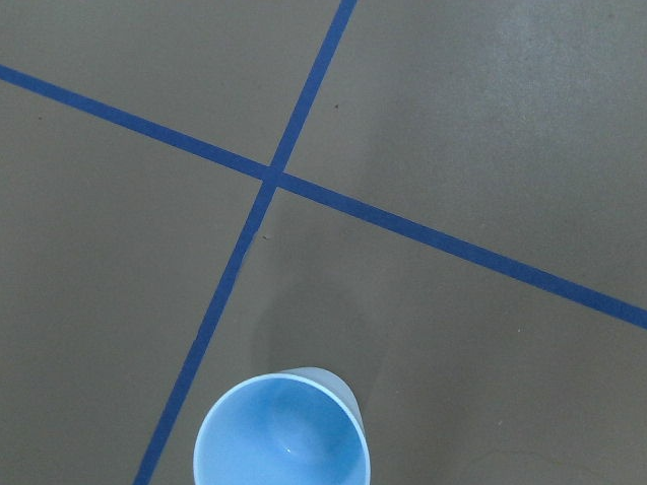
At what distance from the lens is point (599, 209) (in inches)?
10.66

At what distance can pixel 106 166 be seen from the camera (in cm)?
31.8

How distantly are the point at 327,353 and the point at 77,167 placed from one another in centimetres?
21.1

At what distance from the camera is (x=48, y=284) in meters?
0.32

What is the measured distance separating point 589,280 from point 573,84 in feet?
0.38

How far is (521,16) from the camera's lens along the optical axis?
288mm

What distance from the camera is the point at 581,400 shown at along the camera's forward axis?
26.2 centimetres

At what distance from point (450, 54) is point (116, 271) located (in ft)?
0.84

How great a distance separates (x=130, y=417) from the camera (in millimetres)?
298

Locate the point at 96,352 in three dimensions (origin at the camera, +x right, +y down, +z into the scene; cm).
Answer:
(-14.8, 7.2, 30.6)

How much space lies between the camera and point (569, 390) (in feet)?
0.87

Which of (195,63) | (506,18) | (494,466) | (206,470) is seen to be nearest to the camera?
(206,470)

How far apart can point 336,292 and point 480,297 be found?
0.279 feet

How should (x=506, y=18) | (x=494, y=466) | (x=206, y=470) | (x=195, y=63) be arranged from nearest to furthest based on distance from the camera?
(x=206, y=470), (x=494, y=466), (x=506, y=18), (x=195, y=63)

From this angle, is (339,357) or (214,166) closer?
(339,357)

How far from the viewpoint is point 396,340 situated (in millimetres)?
280

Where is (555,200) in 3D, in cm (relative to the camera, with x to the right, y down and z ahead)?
(13.6, -2.5, 27.5)

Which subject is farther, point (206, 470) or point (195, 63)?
point (195, 63)

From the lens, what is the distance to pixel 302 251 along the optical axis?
0.29 m

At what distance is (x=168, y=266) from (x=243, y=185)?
7.2 cm

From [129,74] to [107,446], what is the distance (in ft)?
0.81

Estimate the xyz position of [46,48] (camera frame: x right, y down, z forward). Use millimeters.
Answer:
(-199, -140, 334)

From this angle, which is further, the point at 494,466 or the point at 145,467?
the point at 145,467
